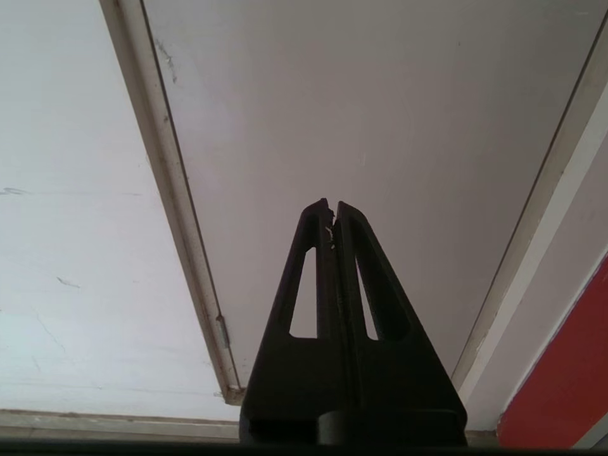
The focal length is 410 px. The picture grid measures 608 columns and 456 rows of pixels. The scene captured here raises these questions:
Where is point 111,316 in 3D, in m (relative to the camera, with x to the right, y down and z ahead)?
(-0.383, 0.178, 0.819)

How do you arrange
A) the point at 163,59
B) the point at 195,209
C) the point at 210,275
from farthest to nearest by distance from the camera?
the point at 210,275
the point at 195,209
the point at 163,59

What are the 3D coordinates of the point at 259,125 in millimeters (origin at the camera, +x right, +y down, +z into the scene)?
(-58, -137, 555)

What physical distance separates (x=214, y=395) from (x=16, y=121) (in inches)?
29.39

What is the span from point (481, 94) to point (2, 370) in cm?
120.2

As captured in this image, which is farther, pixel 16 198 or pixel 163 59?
pixel 16 198

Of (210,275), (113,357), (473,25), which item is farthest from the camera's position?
(113,357)

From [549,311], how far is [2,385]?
4.227 feet

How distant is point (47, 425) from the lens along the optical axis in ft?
3.83

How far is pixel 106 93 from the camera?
0.51 meters

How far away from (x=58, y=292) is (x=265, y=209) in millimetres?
449

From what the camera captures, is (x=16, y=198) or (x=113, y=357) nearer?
(x=16, y=198)

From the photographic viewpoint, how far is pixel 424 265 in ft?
2.34

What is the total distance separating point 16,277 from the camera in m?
0.76

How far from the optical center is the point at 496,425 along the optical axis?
1014 millimetres

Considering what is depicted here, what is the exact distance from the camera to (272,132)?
0.56 meters

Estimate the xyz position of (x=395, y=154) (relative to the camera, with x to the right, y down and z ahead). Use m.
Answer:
(0.127, -0.102, 0.575)

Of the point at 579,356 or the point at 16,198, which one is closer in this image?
the point at 16,198

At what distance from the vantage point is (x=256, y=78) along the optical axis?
1.688ft

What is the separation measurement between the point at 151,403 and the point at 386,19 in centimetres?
104.1

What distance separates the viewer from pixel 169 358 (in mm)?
911

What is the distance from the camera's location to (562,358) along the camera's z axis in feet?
2.40

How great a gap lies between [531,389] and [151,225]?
800 mm
